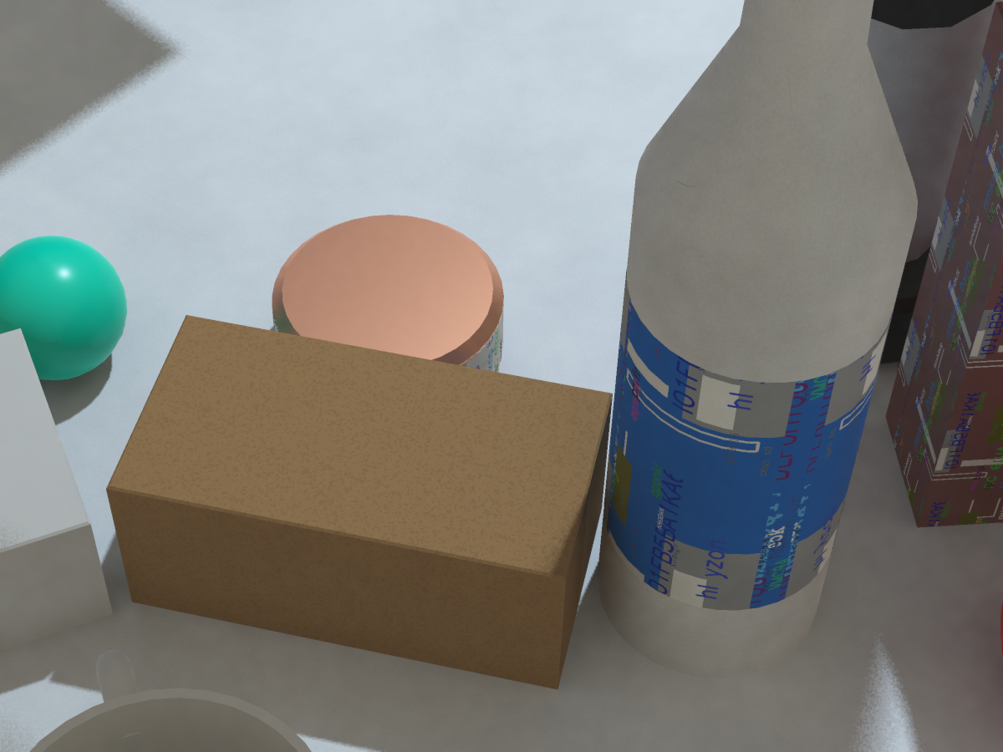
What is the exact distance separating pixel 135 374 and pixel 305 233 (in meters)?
0.096

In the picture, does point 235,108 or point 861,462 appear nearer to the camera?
point 861,462

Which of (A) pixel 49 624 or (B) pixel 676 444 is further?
(A) pixel 49 624

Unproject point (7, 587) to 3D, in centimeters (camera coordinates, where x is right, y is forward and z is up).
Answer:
(-15.8, 60.7, -6.8)

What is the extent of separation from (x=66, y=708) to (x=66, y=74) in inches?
12.52

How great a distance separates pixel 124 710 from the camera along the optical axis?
20.05 inches

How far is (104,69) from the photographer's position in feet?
2.706

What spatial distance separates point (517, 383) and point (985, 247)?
15.6cm

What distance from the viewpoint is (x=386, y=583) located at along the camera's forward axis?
23.62 inches

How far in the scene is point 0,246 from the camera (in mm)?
754

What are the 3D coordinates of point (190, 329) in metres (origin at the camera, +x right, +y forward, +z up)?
(-0.104, 0.640, 0.016)

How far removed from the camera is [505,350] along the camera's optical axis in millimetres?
722

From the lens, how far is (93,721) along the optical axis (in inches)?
19.93

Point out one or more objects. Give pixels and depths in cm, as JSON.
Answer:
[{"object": "can", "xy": [394, 291], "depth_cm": 69.3}]

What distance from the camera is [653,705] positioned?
0.622 metres

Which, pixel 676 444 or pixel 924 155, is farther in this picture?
pixel 924 155

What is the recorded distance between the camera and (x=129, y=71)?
2.704 ft

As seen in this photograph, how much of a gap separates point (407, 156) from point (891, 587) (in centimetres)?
27.6
